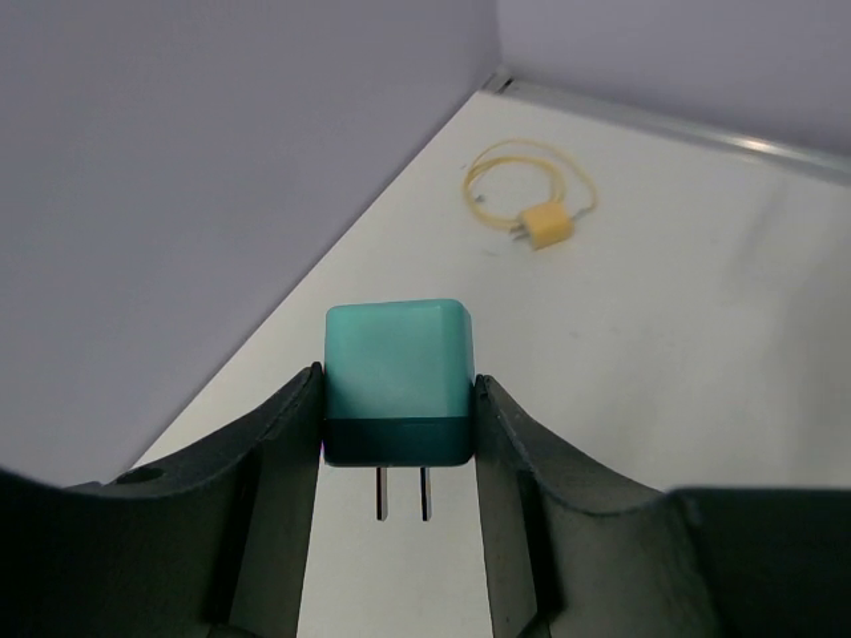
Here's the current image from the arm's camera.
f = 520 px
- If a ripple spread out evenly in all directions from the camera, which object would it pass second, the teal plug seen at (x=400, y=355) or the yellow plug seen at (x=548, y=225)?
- the yellow plug
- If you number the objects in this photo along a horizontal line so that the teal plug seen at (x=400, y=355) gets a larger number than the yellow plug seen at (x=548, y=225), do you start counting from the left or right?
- right
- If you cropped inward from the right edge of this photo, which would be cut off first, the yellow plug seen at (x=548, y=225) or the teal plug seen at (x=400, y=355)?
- the yellow plug
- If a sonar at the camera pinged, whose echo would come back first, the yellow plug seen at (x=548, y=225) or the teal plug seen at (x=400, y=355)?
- the teal plug
